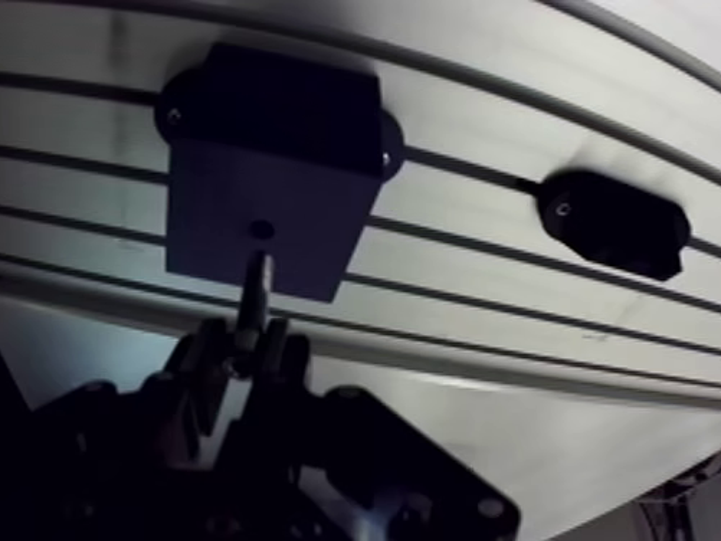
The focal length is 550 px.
Q: whether the spot at pixel (517, 262) is farther from the viewer than the spot at pixel (130, 43)
Reply YES or NO.
A: YES
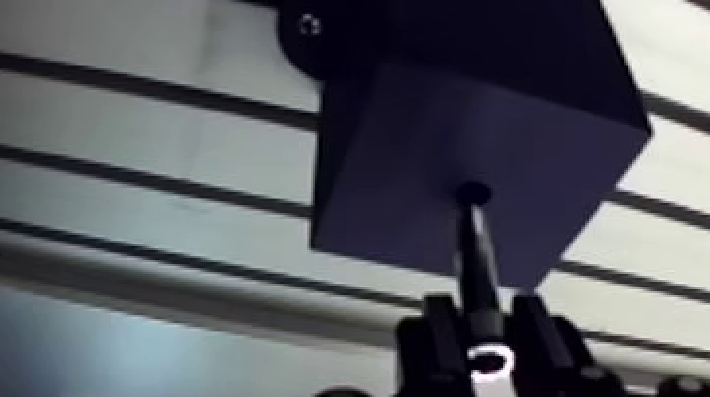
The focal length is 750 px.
Q: whether the spot at pixel (296, 120) is farther from the viewer than the spot at pixel (333, 356)
Reply YES or NO.
A: NO
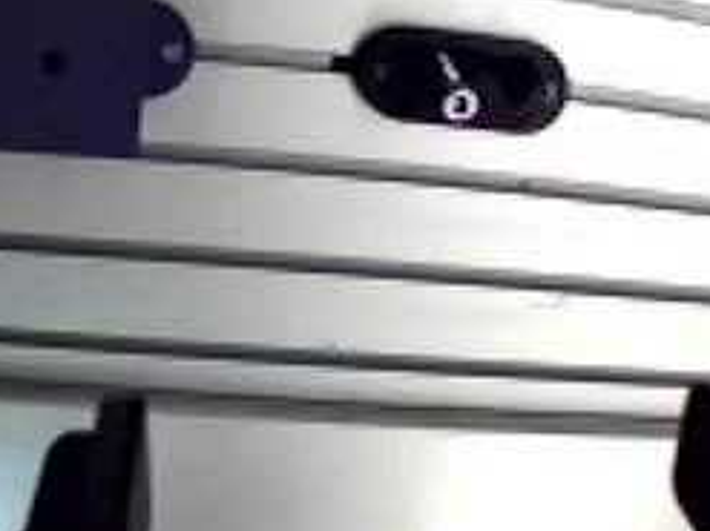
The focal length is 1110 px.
Q: whether the spot at pixel (515, 512) is farther from the viewer than the spot at pixel (498, 61)
Reply YES or NO.
A: YES
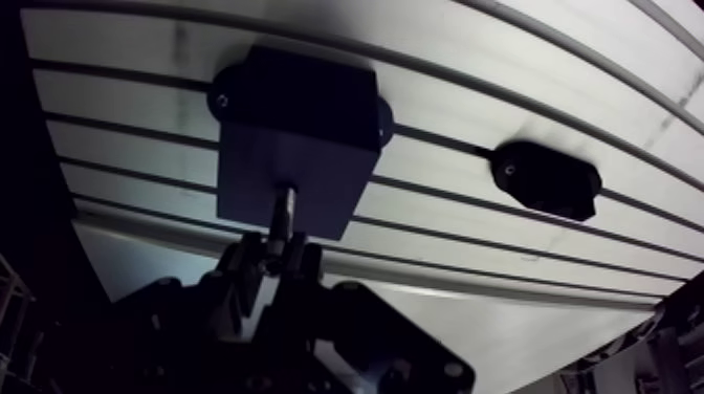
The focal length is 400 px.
Q: whether the spot at pixel (473, 293) is farther from the viewer than the spot at pixel (176, 219)
Reply YES or NO.
A: YES
